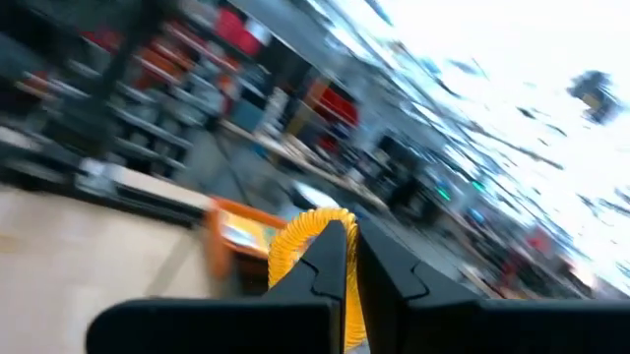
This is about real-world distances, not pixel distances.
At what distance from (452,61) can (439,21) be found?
51.5cm

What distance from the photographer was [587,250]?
3500 millimetres

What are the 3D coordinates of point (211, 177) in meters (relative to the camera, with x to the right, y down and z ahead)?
(-0.967, -0.034, 2.915)

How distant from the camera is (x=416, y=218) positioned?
460.0cm

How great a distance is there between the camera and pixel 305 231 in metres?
0.113

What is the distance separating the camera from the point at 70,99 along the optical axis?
20.25 inches

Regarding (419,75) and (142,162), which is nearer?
(142,162)

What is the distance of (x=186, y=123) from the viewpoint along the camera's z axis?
2222 mm

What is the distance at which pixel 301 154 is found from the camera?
8.846 feet

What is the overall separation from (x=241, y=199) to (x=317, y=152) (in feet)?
2.777

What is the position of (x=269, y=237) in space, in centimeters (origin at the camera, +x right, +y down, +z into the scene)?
(-6.8, 7.8, 44.8)

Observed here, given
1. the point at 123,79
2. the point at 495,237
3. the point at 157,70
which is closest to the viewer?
the point at 123,79

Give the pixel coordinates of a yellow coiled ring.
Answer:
(299, 232)

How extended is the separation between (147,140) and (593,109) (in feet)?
14.539

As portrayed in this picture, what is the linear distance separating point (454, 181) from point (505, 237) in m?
0.954

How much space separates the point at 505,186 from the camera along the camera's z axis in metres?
4.225

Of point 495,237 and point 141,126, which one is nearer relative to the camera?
point 141,126

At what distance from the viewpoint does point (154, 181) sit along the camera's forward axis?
2.540 ft
